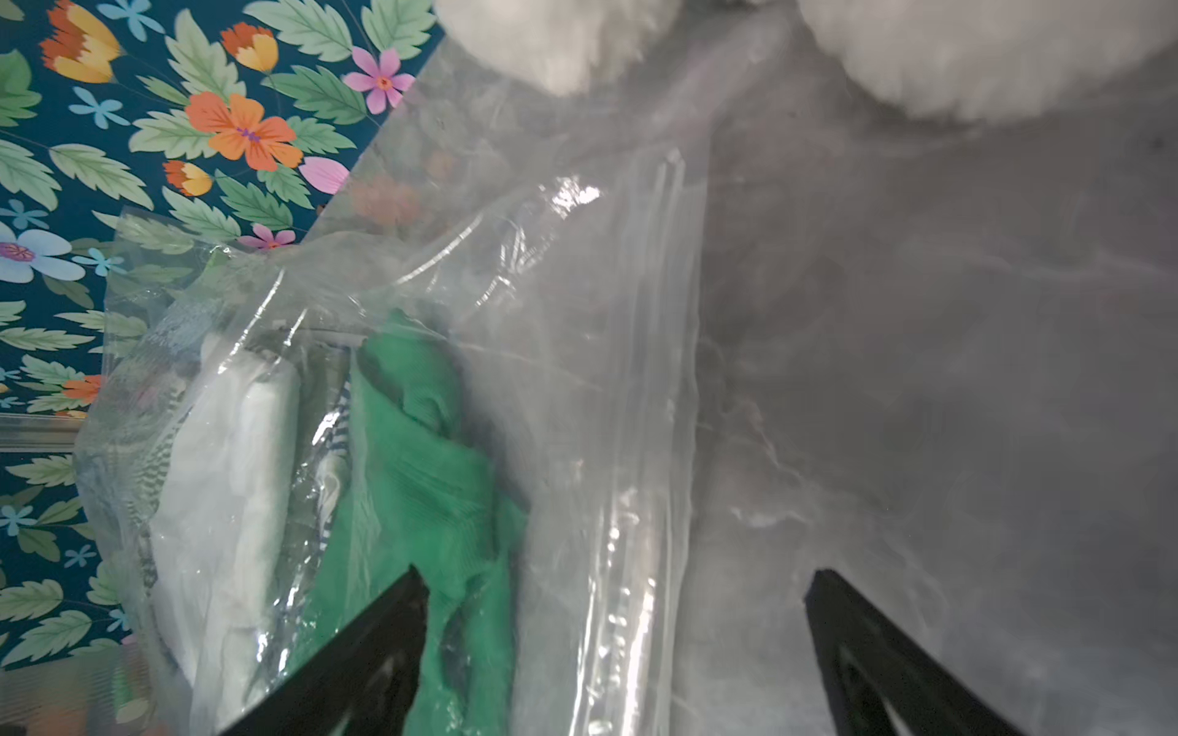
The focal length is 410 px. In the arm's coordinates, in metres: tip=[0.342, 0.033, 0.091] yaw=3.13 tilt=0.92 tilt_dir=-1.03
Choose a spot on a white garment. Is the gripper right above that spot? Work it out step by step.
White garment: at (218, 522)
Spot straight below the gripper: (718, 555)
Offset right in the image ≈ -0.332 m
Offset up in the image ≈ -0.001 m
Image right, in the arm's axes = (cos(yaw), sin(yaw)) = (cos(3.13), sin(3.13)) = (-1.000, 0.012)
Image up, in the arm's axes = (-sin(yaw), cos(yaw)) = (-0.012, -1.000)
Move = offset right · image right + offset up · image up = -0.332 · (-1.000, 0.012) + (-0.001) · (-0.012, -1.000) = (0.332, -0.003) m
Target = tip + move = (0.342, 0.033) + (0.332, -0.003) = (0.674, 0.030) m
Length of the move = √(0.332² + (-0.003)²) = 0.332 m
Lined up (within 0.02 m)? 0.332 ≥ 0.02, so no
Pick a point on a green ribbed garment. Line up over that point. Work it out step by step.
Green ribbed garment: at (423, 512)
Spot straight below the gripper: (718, 555)
Offset right in the image ≈ -0.144 m
Offset up in the image ≈ 0.010 m
Image right, in the arm's axes = (cos(yaw), sin(yaw)) = (cos(3.13), sin(3.13)) = (-1.000, 0.012)
Image up, in the arm's axes = (-sin(yaw), cos(yaw)) = (-0.012, -1.000)
Move = offset right · image right + offset up · image up = -0.144 · (-1.000, 0.012) + 0.010 · (-0.012, -1.000) = (0.144, -0.012) m
Target = tip + move = (0.342, 0.033) + (0.144, -0.012) = (0.486, 0.021) m
Length of the move = √(0.144² + (-0.012)²) = 0.144 m
Lined up already (within 0.02 m)? 0.144 ≥ 0.02, so no
